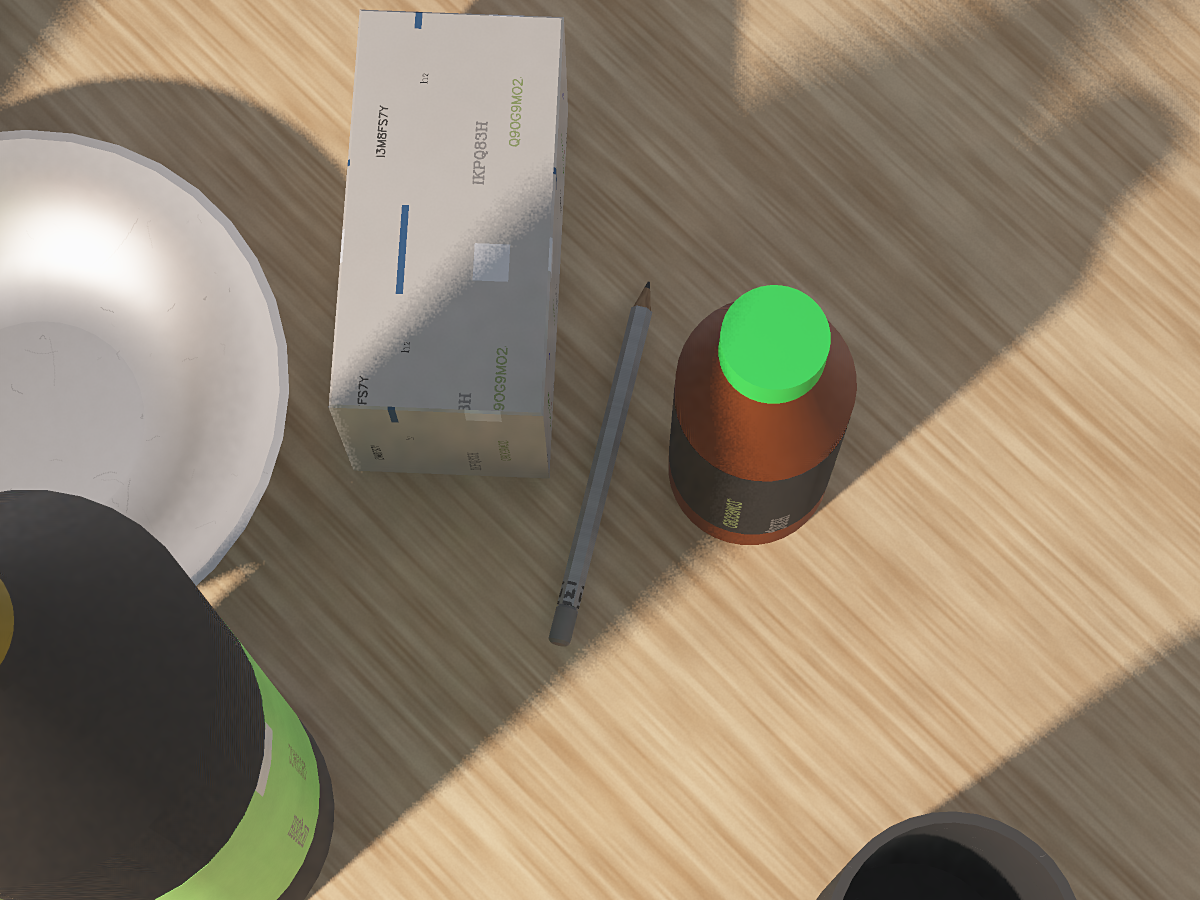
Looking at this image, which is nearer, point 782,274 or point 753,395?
point 753,395

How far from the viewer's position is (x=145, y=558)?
0.518m

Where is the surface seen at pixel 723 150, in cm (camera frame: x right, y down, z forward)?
(4.2, -10.1, 80.5)

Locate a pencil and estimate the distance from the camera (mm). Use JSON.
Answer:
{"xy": [601, 471], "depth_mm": 767}

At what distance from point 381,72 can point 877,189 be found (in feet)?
0.580

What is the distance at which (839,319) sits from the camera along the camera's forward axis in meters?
0.788

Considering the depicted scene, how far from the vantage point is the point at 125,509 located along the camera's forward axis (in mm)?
767

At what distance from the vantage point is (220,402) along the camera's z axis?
0.768m

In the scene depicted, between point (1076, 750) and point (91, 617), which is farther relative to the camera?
point (1076, 750)

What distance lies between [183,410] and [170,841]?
0.261 metres

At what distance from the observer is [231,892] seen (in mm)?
637

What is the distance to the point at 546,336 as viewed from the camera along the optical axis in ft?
2.332

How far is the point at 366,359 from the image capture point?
70.9 cm

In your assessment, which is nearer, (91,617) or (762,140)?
(91,617)

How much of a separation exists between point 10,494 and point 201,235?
0.819 ft

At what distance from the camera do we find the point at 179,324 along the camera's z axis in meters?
0.779

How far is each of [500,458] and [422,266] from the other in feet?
0.234

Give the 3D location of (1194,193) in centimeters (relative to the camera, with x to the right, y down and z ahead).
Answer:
(20.0, -8.6, 80.0)
